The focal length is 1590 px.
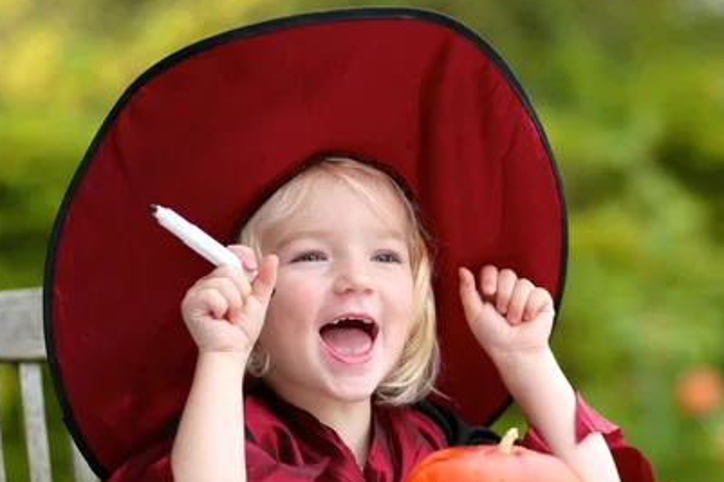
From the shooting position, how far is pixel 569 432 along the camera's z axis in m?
1.80

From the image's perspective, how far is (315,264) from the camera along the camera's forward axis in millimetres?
1724

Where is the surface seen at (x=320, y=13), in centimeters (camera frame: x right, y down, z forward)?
(-4, -22, 156)

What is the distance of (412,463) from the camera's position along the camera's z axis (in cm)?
181

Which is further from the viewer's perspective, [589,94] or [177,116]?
[589,94]

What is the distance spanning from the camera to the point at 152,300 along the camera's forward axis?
170 centimetres

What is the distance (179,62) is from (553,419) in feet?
1.95

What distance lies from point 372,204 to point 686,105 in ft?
11.3

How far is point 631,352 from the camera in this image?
15.0 ft

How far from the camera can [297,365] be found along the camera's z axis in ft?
5.67

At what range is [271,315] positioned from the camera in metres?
1.72

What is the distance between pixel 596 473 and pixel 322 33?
0.58 m

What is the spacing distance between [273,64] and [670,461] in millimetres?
3317

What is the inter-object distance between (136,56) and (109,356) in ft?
11.6

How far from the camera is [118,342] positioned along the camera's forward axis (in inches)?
66.1

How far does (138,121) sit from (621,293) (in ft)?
10.5

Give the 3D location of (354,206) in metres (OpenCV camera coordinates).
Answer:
(-0.01, -0.04, 1.74)

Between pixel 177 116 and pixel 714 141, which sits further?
pixel 714 141

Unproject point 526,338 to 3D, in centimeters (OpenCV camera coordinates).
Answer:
(19, 11, 181)

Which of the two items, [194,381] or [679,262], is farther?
[679,262]

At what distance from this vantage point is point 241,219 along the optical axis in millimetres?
1760
